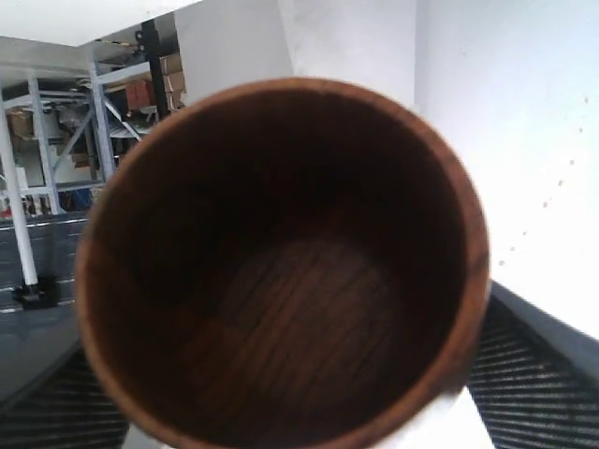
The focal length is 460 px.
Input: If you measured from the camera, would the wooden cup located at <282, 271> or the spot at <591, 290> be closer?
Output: the wooden cup located at <282, 271>
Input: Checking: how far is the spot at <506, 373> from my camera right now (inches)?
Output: 3.7 in
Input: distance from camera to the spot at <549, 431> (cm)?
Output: 8.0 cm
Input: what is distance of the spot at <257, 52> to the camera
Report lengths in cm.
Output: 60.9 cm
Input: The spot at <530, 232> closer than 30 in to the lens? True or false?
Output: true
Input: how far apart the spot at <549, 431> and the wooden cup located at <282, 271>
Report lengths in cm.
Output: 6.9 cm
